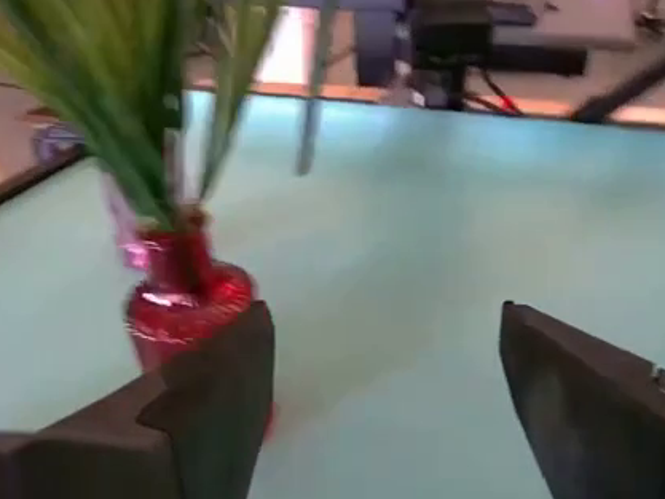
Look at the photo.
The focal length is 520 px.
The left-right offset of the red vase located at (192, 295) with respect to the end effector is 7.6 cm to the left.
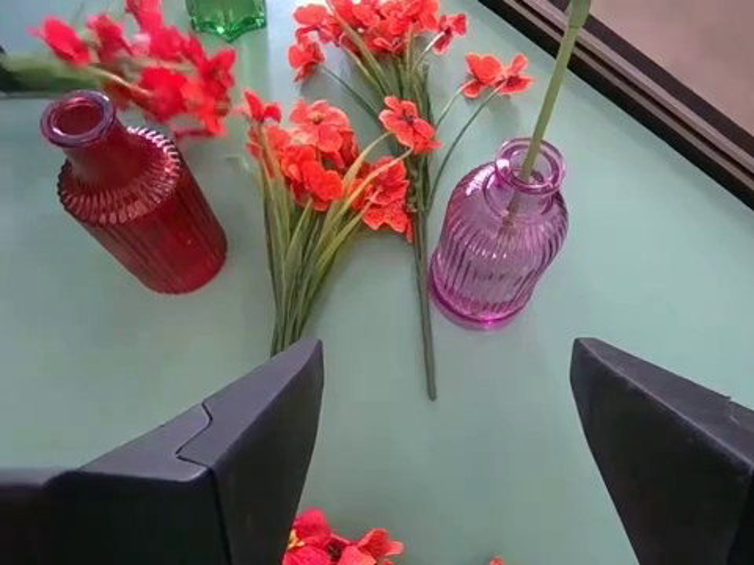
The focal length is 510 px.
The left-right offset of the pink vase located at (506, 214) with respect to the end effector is 3.3 cm to the right.
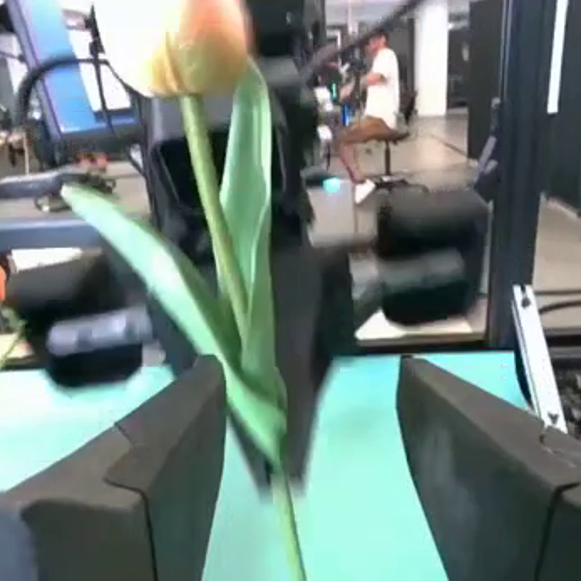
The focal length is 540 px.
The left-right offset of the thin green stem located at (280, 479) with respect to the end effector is 0.6 cm to the left.
